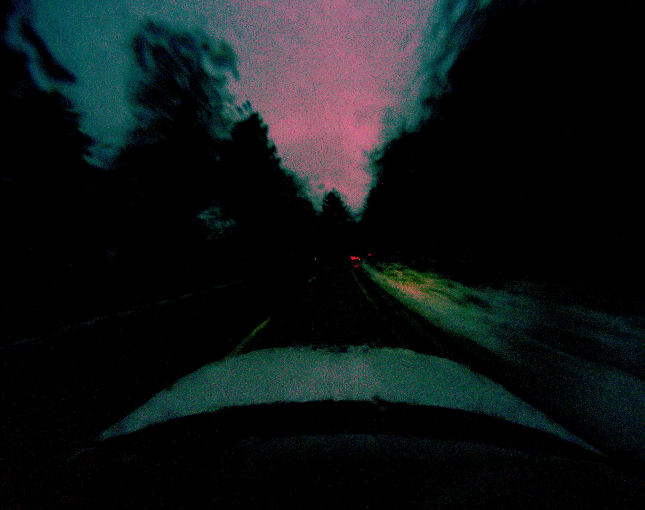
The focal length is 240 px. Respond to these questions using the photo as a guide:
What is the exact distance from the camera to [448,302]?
7.01 meters

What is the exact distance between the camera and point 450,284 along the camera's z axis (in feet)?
25.8

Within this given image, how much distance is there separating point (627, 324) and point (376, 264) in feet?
68.6

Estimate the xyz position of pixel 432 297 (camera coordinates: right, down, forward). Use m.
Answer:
(3.48, 1.43, 8.01)

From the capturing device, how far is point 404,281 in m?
11.5

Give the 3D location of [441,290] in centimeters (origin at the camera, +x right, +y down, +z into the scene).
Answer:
(370, 117, 780)

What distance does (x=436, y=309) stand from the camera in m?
7.01

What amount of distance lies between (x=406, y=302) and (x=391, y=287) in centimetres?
465

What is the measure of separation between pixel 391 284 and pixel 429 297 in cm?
438

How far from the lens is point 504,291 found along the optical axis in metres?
5.53

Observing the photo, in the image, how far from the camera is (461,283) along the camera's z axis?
24.1 feet

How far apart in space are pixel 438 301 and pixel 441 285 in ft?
2.98

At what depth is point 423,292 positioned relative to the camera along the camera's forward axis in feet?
29.1

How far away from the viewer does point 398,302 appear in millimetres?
7389

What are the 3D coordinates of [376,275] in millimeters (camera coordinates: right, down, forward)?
(3548, 1582, 17432)

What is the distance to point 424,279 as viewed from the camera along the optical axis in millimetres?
9784
